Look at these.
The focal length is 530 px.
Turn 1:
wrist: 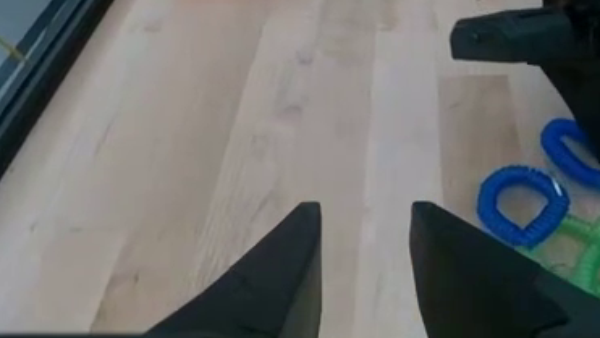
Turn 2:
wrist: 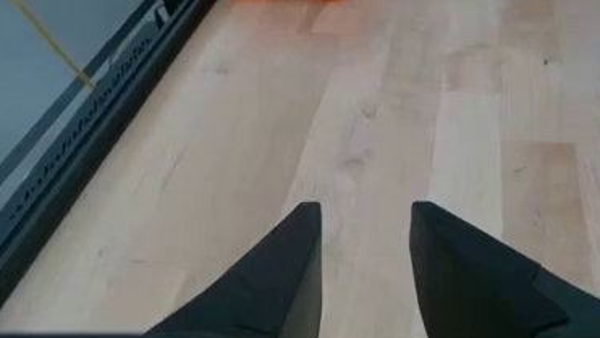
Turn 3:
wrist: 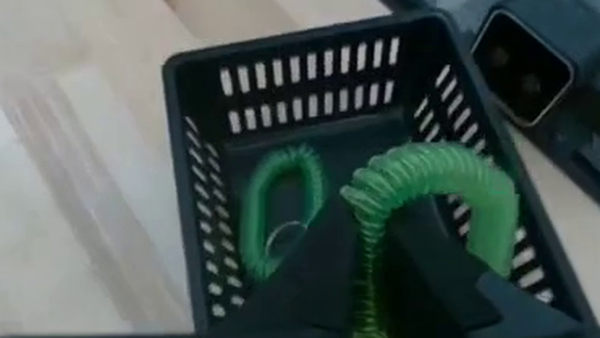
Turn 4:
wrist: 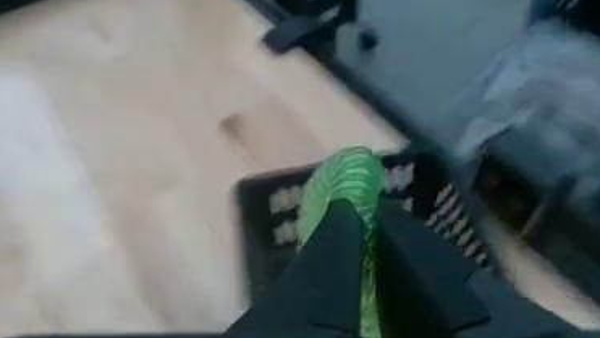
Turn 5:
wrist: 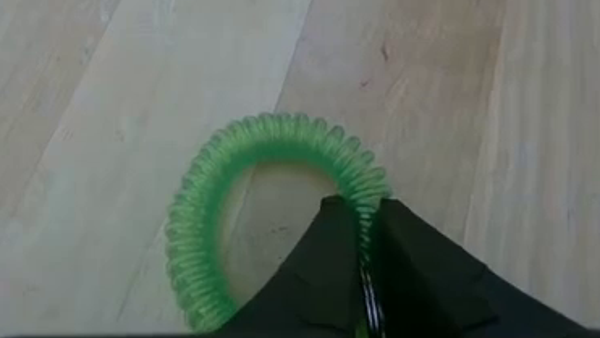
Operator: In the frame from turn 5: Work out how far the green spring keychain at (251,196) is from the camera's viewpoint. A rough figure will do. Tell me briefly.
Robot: About 0.12 metres.
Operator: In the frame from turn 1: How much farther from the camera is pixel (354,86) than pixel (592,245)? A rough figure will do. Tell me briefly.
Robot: By about 0.13 metres.
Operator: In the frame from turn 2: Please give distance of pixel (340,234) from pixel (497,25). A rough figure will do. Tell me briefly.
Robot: Roughly 0.26 metres.
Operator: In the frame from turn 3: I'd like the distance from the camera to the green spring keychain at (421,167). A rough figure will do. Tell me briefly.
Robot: Looks like 0.11 metres.
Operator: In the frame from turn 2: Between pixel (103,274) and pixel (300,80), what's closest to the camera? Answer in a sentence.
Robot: Pixel (103,274) is the nearer one.
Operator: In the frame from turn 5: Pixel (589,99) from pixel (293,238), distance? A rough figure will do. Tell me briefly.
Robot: 0.07 metres
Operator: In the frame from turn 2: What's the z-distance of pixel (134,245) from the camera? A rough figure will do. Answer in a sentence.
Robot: I'd estimate 0.36 metres.
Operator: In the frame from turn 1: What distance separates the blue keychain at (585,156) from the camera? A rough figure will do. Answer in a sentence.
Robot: The camera is 0.30 metres from the blue keychain at (585,156).
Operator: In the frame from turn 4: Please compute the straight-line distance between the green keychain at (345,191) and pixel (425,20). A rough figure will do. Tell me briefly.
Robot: 1.80 metres or so.
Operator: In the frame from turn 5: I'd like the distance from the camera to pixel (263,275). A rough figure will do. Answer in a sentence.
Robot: I'd estimate 0.11 metres.
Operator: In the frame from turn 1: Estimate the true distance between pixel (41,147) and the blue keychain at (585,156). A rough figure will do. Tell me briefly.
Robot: About 0.36 metres, straight-line.
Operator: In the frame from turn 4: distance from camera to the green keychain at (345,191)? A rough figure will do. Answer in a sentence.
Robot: That's 0.11 metres.
